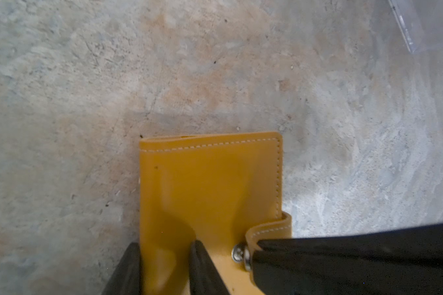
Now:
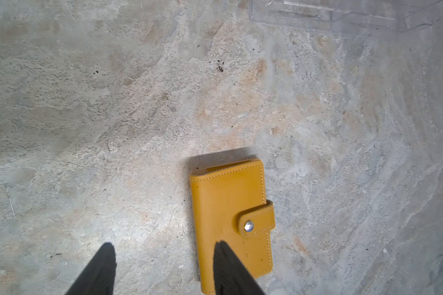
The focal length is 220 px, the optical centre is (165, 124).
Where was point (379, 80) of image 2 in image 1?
[409, 42]
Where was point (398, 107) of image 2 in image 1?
[424, 84]
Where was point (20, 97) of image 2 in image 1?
out of view
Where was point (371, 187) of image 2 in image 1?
[393, 191]
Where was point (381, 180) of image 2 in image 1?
[403, 182]
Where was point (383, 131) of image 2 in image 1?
[408, 113]
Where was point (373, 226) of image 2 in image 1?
hidden
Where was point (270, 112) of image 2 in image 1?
[278, 51]
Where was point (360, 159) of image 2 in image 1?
[384, 150]
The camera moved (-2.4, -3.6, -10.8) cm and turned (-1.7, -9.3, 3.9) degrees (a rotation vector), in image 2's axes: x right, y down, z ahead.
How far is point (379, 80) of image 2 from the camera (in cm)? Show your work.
Same point in image 1: (409, 42)
Lens distortion: small
Without the rotation = (409, 42) rotated by (1.7, 9.3, -3.9) degrees = (503, -8)
Disparity in x = 503 - 379 = 124 px
Pixels from centre = 503 - 165 = 338 px
Depth = (focal length × move right - pixels from centre × move ahead) / disparity = (220 × (-2.4) - 338 × (-10.8)) / 124 = (-528 - (-3650.4)) / 124 = 3122.4 / 124 = 25.2 cm
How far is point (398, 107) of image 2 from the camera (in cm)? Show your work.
Same point in image 1: (424, 84)
Lens distortion: small
Without the rotation = (424, 84) rotated by (1.7, 9.3, -3.9) degrees = (529, 42)
Disparity in x = 529 - 398 = 131 px
Pixels from centre = 529 - 165 = 364 px
Depth = (focal length × move right - pixels from centre × move ahead) / disparity = (220 × (-2.4) - 364 × (-10.8)) / 131 = (-528 - (-3931.2)) / 131 = 3403.2 / 131 = 26.0 cm
